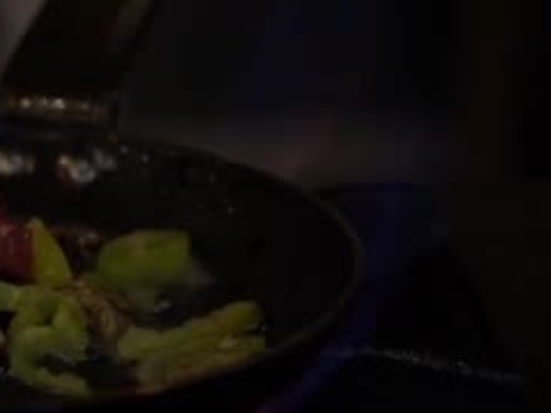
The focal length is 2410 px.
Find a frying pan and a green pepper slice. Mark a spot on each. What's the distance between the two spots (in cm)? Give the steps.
Frying pan: at (33, 174), depth ~ 86.6 cm
Green pepper slice: at (44, 349), depth ~ 74.1 cm
Gap in the image plane ~ 5.4 cm
Depth gap = 86.6 - 74.1 = 12.5 cm
Straight-line distance = sqrt(gap in the image plane**2 + depth gap**2) = sqrt(5.4**2 + 12.5**2) = 13.6 cm
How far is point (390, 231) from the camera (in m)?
0.84
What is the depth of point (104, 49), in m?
0.83
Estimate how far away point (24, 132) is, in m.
0.85
